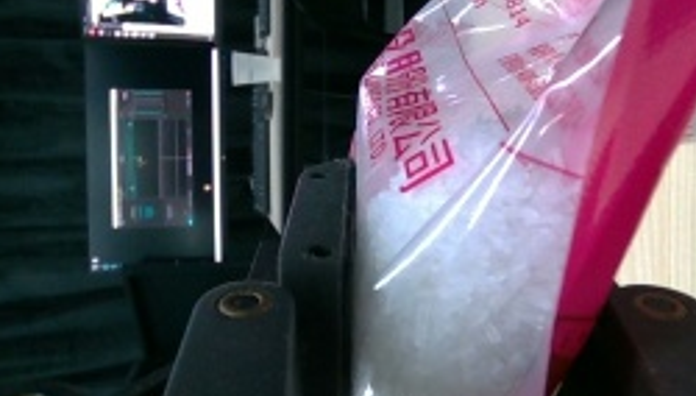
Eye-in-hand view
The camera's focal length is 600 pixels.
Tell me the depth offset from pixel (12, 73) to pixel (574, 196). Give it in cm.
-179.6 cm.
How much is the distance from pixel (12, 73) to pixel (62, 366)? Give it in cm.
91.5 cm.
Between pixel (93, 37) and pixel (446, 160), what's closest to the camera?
Pixel (446, 160).
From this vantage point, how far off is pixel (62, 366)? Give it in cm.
193.5 cm.
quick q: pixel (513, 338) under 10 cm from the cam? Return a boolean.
True
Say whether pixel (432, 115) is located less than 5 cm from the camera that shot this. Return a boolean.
False
